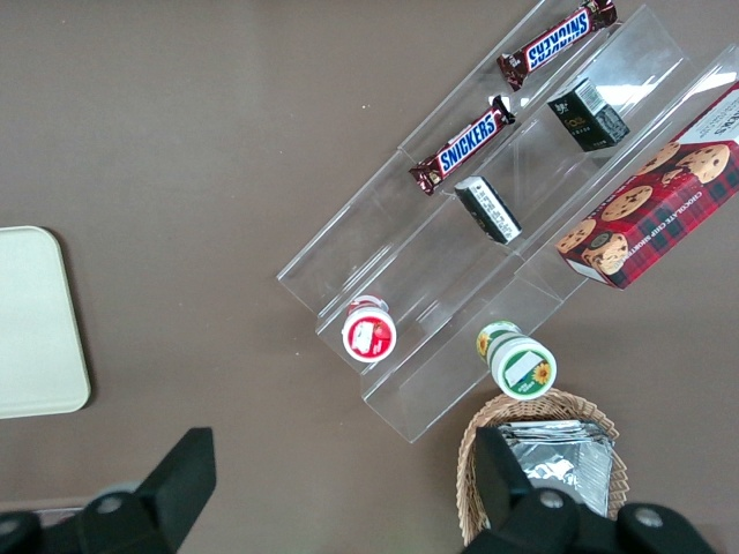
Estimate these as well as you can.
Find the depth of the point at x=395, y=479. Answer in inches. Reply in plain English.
Relative to the camera, the point at x=395, y=479 sits at a depth of 25.8 in.
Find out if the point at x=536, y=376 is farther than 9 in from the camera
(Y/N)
Y.
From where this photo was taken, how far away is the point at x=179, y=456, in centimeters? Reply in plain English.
The range from the camera to the point at x=179, y=456 is 12.0 cm.
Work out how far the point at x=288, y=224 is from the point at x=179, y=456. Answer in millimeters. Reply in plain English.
Measured in 3D, the distance from the point at x=288, y=224 to the point at x=179, y=456 is 493 mm.
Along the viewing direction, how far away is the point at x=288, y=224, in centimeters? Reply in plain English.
Measured from the camera, the point at x=288, y=224 is 59.6 cm away.
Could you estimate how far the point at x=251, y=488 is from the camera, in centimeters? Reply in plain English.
Seen from the camera, the point at x=251, y=488 lies at a depth of 65.3 cm.
